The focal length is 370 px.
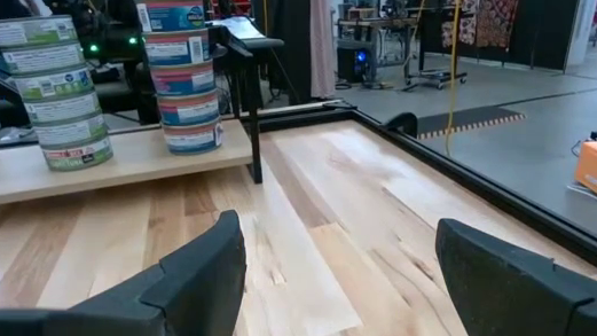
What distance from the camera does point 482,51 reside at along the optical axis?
6.178 metres

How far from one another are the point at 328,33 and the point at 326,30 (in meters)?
0.052

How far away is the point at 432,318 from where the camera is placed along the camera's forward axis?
28.6 centimetres

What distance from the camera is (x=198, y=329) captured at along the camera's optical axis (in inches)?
2.76

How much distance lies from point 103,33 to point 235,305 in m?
0.622

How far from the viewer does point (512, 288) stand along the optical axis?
71 mm

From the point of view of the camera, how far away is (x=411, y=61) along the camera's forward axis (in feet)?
19.193

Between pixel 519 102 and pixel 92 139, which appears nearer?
pixel 92 139

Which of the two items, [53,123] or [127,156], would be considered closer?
[53,123]

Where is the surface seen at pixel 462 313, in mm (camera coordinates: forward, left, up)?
(90, -41, -36)

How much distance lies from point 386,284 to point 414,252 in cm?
5.9

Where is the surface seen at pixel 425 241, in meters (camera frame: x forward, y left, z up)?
(0.382, -0.133, -0.077)

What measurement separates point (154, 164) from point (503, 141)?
3.269m

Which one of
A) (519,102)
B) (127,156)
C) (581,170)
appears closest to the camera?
(127,156)

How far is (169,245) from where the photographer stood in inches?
16.09

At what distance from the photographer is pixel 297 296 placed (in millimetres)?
321

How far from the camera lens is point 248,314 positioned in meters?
0.305

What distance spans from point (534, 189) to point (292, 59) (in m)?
3.018

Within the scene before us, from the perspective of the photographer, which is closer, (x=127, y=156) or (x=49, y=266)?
(x=49, y=266)

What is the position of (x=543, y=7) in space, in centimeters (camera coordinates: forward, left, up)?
(533.9, -363.6, 237.8)

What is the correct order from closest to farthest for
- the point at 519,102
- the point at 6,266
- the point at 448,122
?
the point at 6,266 < the point at 448,122 < the point at 519,102

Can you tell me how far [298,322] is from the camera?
29.3cm

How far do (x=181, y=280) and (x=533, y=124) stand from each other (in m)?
4.124
